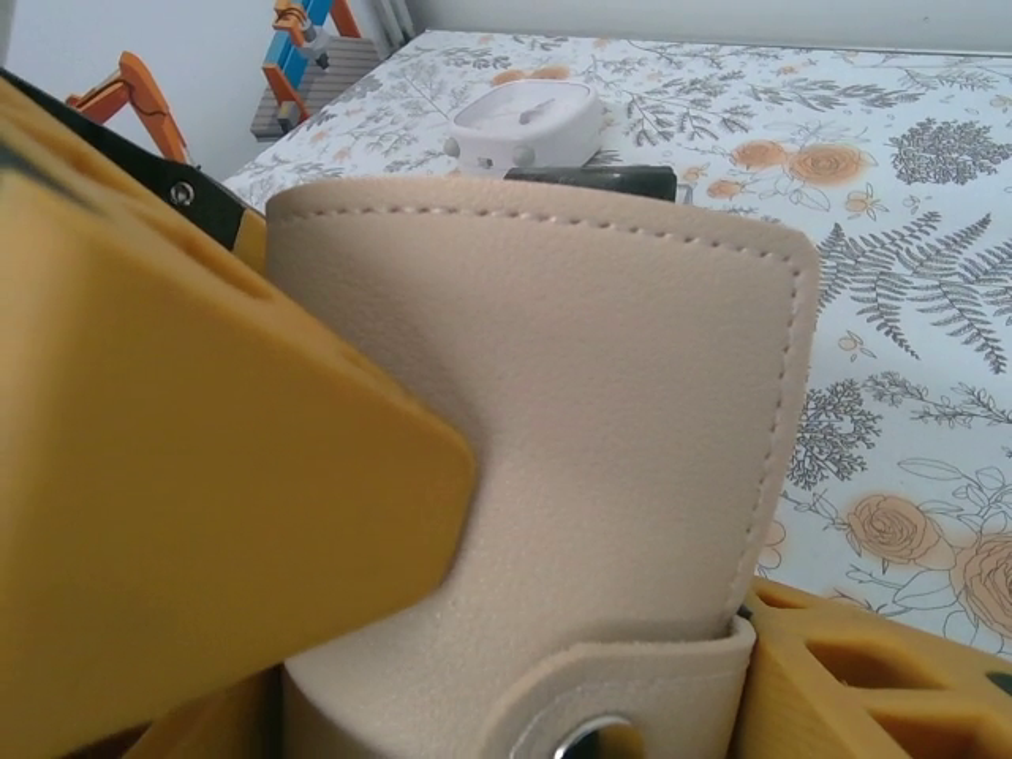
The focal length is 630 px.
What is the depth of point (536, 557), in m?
0.062
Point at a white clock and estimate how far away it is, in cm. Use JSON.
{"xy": [528, 122], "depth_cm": 42.6}
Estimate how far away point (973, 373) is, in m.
0.256
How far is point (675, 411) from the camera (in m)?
0.063
